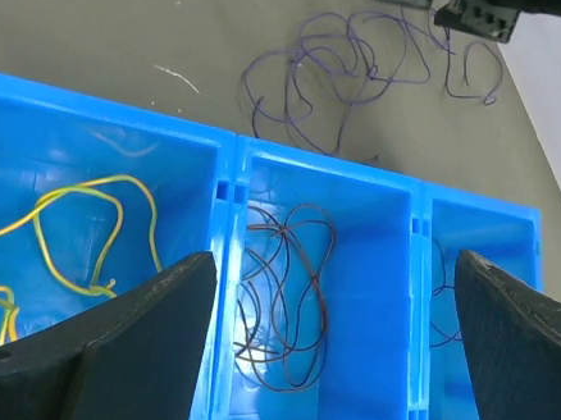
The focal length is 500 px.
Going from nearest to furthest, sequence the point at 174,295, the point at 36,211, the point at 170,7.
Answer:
the point at 174,295 → the point at 36,211 → the point at 170,7

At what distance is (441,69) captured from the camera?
0.572 meters

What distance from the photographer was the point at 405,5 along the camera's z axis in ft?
1.411

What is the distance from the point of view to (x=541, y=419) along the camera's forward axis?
82 millimetres

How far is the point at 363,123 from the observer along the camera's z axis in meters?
0.502

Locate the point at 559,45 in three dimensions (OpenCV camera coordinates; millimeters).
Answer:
(349, -207, 590)

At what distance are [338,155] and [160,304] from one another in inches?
15.30

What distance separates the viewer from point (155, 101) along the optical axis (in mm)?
401

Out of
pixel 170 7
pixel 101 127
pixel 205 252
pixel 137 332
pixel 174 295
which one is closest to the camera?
pixel 137 332

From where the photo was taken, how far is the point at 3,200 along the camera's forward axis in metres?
0.338

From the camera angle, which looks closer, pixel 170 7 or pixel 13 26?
pixel 13 26

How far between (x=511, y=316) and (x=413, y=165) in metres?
0.448

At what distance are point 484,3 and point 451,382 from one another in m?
0.360

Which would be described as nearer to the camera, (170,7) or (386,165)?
(170,7)

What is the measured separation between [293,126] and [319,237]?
10.5 cm

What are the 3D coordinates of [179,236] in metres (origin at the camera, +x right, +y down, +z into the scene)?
(-0.064, 0.017, 0.329)

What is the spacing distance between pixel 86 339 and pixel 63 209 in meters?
0.293

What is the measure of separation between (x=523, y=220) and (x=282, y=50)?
0.273 m

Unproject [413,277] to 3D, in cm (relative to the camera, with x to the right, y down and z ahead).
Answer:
(9.7, 4.9, 35.9)

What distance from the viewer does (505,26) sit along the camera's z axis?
440 millimetres

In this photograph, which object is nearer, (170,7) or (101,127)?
(101,127)

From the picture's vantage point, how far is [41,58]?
36.5cm

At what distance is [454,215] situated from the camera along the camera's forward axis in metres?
0.430
